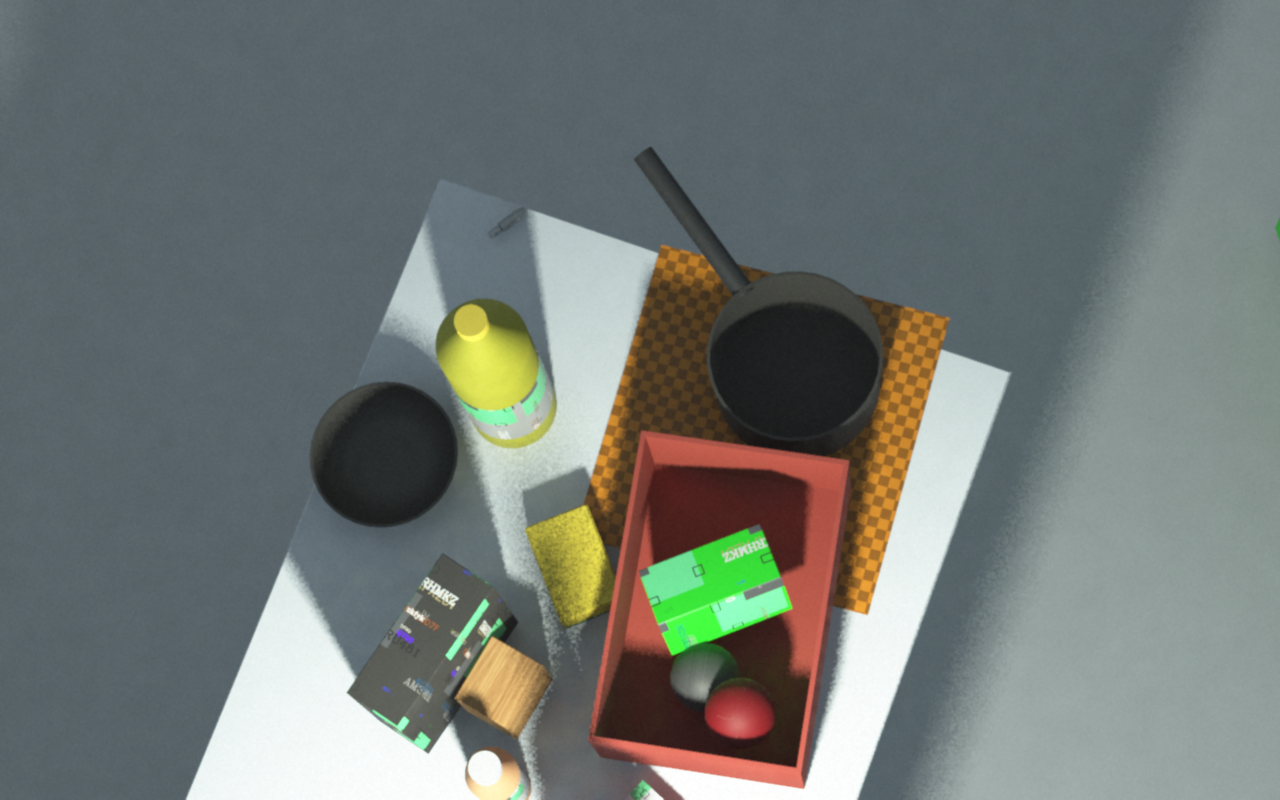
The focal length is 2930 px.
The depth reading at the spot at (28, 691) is 3.79 m.
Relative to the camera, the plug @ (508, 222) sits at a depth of 2.97 m.
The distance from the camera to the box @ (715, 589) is 2.76 m.
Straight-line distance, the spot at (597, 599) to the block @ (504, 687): 0.13 m.
